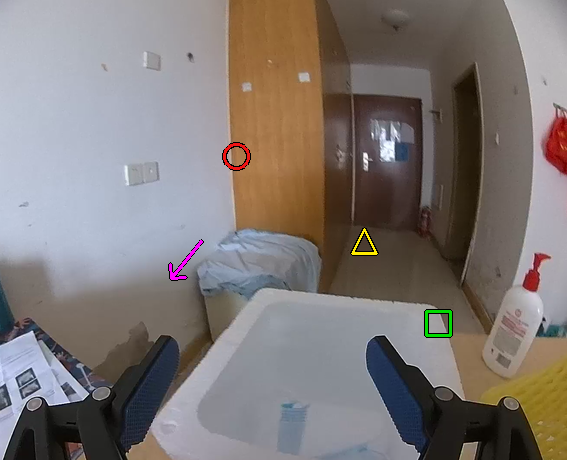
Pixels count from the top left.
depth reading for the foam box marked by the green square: 0.186 m
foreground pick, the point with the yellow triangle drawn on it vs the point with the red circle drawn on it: the point with the red circle drawn on it
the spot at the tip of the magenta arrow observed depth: 1.176 m
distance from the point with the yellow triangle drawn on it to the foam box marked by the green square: 3.267 m
